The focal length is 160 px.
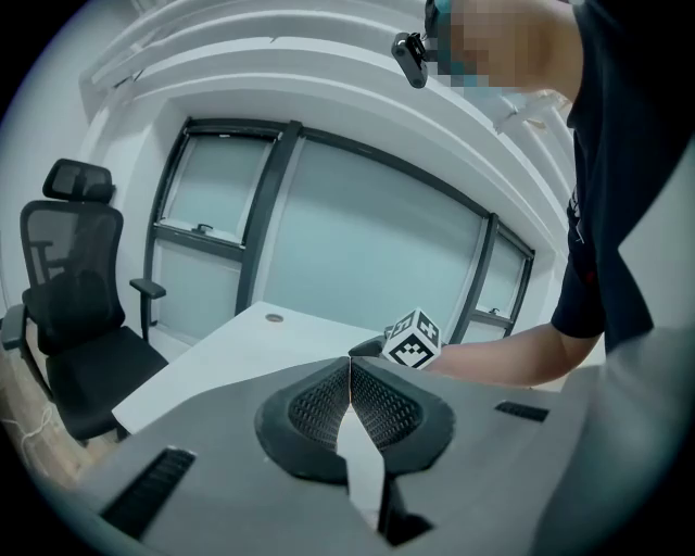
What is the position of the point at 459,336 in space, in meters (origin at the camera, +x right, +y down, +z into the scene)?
(0.976, 0.526, 1.242)

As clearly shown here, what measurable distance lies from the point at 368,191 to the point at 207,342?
3.725 ft

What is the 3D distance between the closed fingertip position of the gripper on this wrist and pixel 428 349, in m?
0.172

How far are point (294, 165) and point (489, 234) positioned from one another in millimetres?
1625

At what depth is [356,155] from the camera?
38.44 inches

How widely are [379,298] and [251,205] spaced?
1047mm

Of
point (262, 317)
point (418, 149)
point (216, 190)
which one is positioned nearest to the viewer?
point (262, 317)

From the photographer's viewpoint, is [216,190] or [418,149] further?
[216,190]

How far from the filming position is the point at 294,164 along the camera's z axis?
3.034 feet

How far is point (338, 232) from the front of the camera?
1050 mm

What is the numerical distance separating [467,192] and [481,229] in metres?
0.386

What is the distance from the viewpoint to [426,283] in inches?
47.34

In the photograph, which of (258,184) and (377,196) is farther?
(377,196)

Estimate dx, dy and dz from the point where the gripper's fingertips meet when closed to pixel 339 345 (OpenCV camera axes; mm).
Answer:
(-41, 183, 423)

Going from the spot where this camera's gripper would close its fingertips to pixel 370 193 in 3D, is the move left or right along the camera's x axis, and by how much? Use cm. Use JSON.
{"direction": "right", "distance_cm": 13.9}

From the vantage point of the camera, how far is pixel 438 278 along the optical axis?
47.72 inches

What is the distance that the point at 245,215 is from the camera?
926 mm

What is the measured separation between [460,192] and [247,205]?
1.564 metres

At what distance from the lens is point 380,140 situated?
0.836m

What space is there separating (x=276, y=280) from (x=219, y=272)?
1.379 ft

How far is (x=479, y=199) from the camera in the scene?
1.029 metres

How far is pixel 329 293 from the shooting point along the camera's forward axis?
1109 mm

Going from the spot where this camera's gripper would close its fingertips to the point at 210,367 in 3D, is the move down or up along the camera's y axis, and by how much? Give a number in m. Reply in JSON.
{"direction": "down", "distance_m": 0.140}

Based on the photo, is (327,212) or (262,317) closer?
(262,317)

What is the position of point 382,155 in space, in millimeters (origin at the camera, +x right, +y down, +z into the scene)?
(227, -816, 950)

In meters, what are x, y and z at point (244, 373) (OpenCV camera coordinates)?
(-0.226, 0.210, 0.291)

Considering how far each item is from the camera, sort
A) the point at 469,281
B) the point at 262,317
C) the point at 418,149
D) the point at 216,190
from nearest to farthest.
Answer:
the point at 262,317 → the point at 418,149 → the point at 216,190 → the point at 469,281
